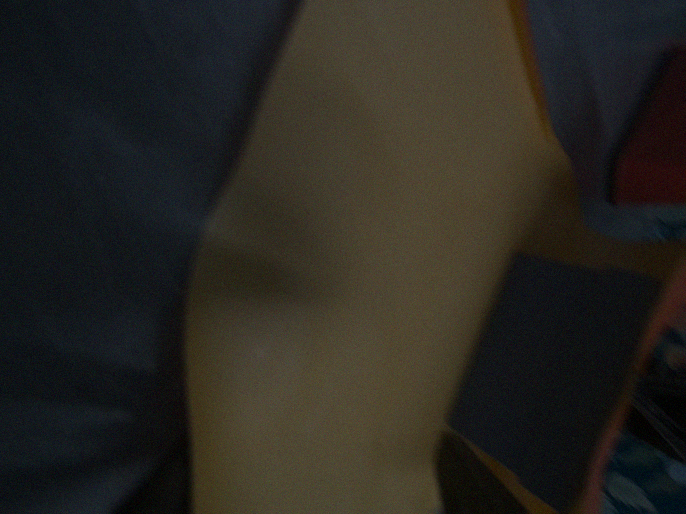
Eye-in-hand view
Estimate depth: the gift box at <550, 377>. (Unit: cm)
19.8 cm

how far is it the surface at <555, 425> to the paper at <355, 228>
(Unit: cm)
16.8 cm

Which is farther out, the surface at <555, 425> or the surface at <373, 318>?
the surface at <555, 425>

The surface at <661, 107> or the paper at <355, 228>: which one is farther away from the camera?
the surface at <661, 107>

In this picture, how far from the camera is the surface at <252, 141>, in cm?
9.1 cm

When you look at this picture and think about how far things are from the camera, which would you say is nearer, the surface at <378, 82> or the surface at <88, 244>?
the surface at <88, 244>

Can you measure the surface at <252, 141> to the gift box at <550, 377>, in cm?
20.9 cm

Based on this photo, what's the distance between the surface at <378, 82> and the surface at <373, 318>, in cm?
8.4 cm

